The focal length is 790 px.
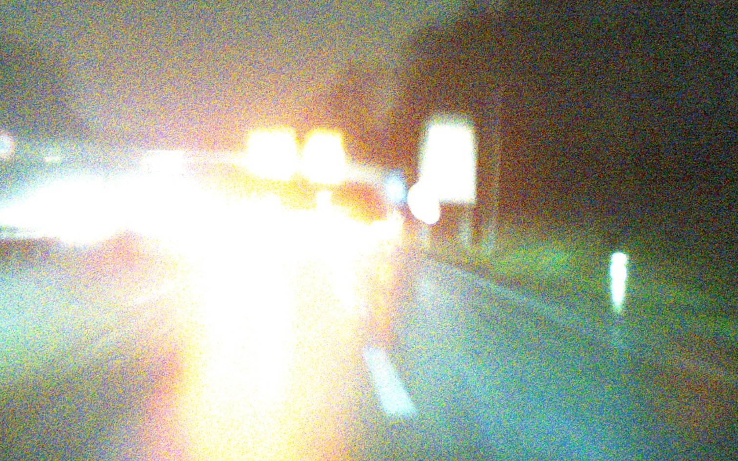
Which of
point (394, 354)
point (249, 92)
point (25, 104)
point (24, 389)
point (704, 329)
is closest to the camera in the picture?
point (24, 389)

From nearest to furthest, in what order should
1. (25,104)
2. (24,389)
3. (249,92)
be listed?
(24,389) < (25,104) < (249,92)

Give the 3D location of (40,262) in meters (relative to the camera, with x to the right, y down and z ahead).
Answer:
(-10.03, 0.92, 24.12)

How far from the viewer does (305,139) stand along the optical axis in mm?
79512

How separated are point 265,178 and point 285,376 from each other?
70.7 metres

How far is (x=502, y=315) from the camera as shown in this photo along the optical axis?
12.6 m

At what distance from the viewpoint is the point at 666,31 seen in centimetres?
1533

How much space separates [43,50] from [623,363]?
2092cm

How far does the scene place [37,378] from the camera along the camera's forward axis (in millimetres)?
7384

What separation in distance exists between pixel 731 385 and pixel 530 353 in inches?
86.1

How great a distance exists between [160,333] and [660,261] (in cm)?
1304

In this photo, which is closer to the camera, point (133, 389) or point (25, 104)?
point (133, 389)

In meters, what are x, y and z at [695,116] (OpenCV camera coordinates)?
(7.11, -2.37, 17.29)

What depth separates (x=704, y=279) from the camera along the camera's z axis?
16.5m

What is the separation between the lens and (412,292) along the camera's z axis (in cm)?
3747

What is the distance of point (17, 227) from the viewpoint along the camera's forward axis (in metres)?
24.0

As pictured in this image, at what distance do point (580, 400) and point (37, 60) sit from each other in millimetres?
21697

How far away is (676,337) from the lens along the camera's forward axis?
1067 cm

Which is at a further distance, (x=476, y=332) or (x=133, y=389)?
(x=476, y=332)

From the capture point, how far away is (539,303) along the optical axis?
14.1 meters

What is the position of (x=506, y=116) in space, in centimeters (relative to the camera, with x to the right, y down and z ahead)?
(500, -396, 2880)

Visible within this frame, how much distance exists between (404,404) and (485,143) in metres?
31.2

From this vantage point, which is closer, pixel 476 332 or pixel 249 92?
pixel 476 332
